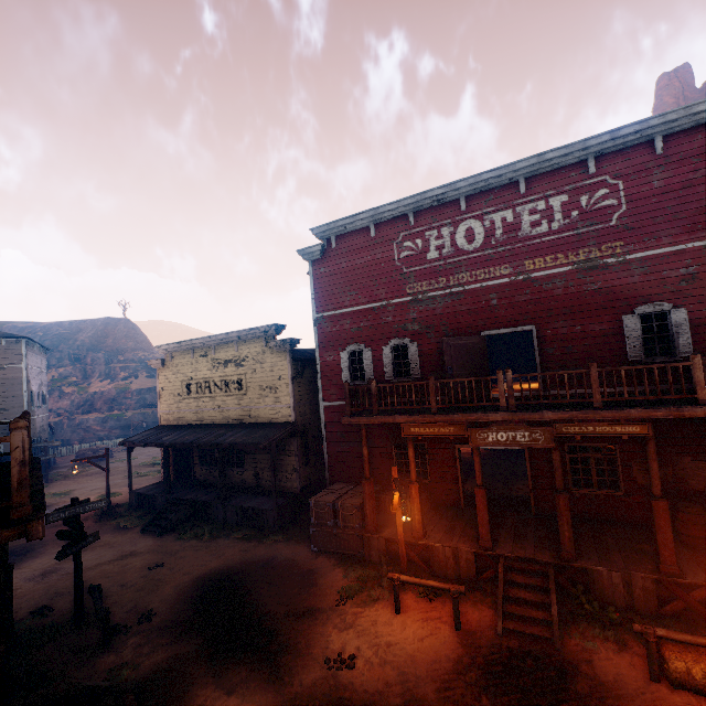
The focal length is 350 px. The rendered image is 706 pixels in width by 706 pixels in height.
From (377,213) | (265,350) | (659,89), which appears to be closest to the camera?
(377,213)

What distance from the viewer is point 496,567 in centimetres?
976

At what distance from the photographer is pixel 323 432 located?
1580cm

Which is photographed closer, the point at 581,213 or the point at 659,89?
the point at 581,213

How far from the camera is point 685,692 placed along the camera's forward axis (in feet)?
20.7

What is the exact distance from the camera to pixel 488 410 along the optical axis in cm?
957

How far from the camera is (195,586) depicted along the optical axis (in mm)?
11133

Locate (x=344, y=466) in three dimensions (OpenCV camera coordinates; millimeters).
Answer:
(-358, 4897, 15289)

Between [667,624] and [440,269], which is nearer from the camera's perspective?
[667,624]

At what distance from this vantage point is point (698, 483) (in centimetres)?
996

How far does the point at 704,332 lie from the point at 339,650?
1273 cm

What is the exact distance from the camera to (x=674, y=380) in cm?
1024

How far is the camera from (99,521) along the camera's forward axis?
17.8 meters

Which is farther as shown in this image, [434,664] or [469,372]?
[469,372]

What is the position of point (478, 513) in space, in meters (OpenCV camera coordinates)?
(3.57, 4.58, 10.08)

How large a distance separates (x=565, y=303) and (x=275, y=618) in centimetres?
1264

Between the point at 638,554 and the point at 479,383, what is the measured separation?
6.01 m

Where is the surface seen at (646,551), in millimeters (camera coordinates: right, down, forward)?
(7599, 5119, 9125)

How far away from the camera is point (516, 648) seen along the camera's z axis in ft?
25.1

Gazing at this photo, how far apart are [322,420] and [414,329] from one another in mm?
5801

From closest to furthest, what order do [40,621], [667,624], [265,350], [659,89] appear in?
[667,624] < [40,621] < [265,350] < [659,89]

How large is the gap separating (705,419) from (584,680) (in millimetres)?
7713

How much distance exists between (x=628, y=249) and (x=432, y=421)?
801 centimetres
